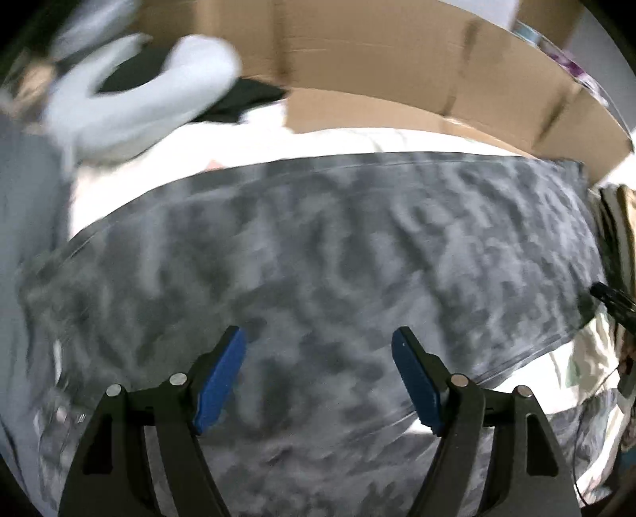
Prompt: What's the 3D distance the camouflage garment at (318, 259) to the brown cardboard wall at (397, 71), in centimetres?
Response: 40.4 centimetres

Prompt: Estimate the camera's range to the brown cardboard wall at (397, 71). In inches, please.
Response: 13.1 inches

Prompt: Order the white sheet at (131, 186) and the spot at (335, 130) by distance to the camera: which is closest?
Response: the white sheet at (131, 186)

